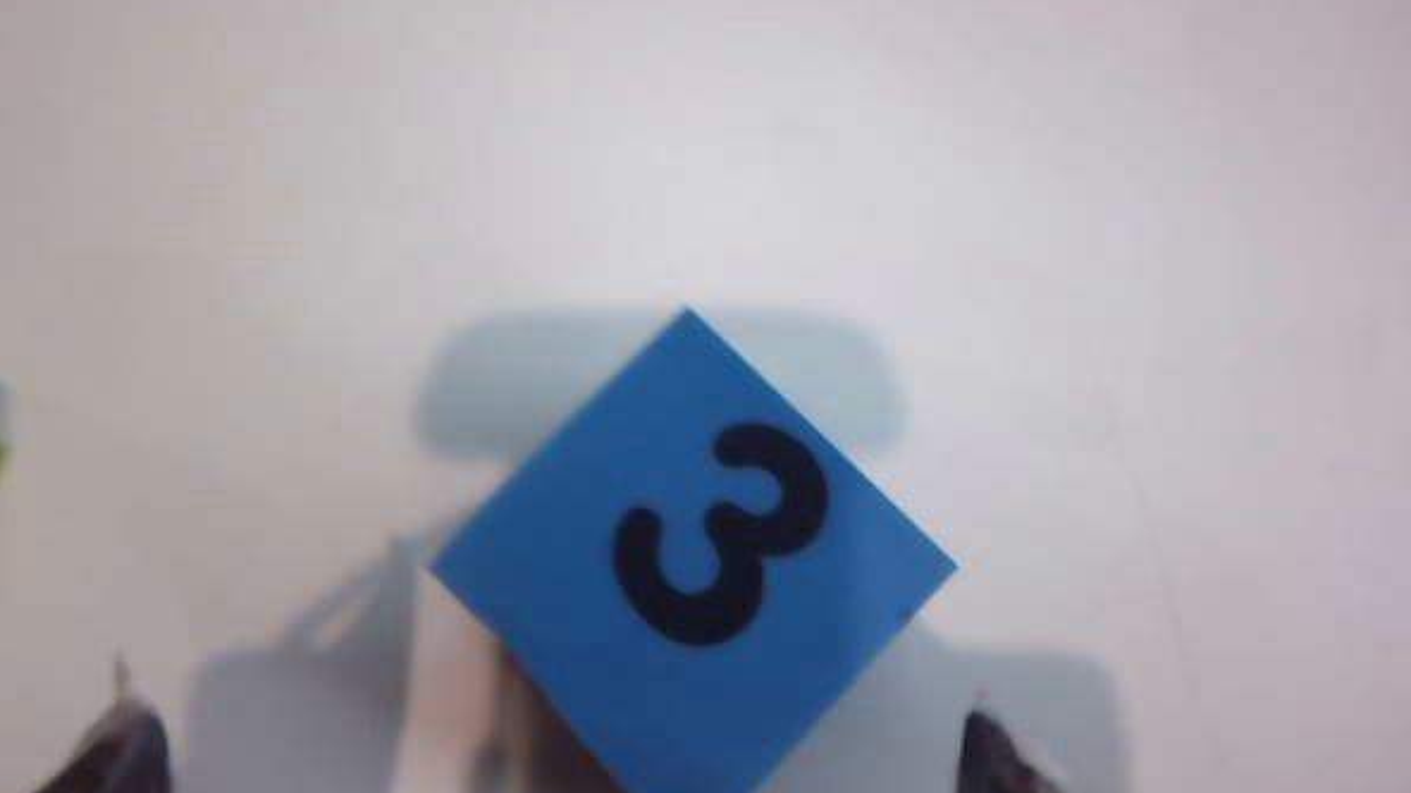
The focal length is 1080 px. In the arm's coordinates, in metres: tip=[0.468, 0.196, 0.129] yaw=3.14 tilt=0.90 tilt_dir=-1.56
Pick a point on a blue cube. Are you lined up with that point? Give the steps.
Blue cube: pixel (698, 574)
Spot straight below the gripper: (598, 730)
Offset right in the image ≈ 0.012 m
Offset up in the image ≈ 0.019 m
Image right, in the arm's axes = (cos(yaw), sin(yaw)) = (cos(3.14), sin(3.14)) = (-1.000, 0.002)
Image up, in the arm's axes = (-sin(yaw), cos(yaw)) = (-0.002, -1.000)
Move = offset right * image right + offset up * image up = 0.012 * (-1.000, 0.002) + 0.019 * (-0.002, -1.000) = (-0.012, -0.019) m
Goal = tip + move = (0.468, 0.196) + (-0.012, -0.019) = (0.456, 0.177) m
Distance to move = sqrt((-0.012)^2 + (-0.019)^2) = 0.022 m
Lined up (within 0.02 m)? 0.022 >= 0.02, so no
